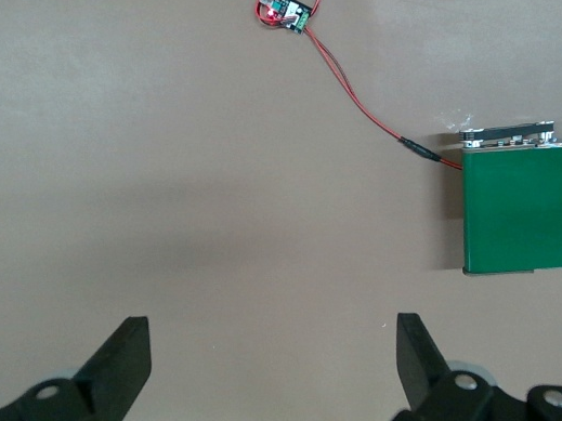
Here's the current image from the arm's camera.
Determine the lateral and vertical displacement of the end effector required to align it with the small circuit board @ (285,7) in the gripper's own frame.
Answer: Left by 1.2 centimetres, then up by 22.9 centimetres
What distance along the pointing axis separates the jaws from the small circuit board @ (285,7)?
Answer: Approximately 38.3 centimetres
